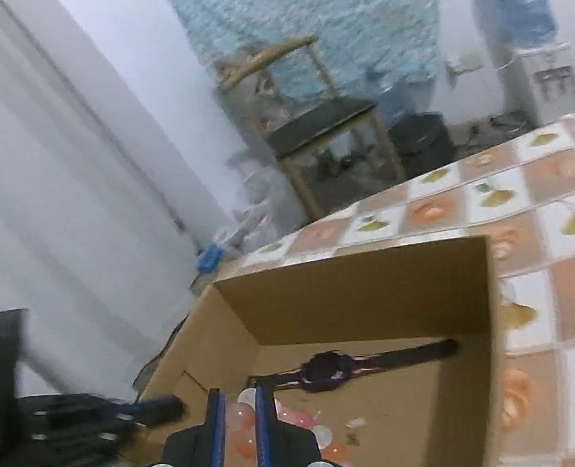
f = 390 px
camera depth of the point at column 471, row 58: 152.8 centimeters.
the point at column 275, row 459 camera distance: 7.6 centimeters.
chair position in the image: column 321, row 131
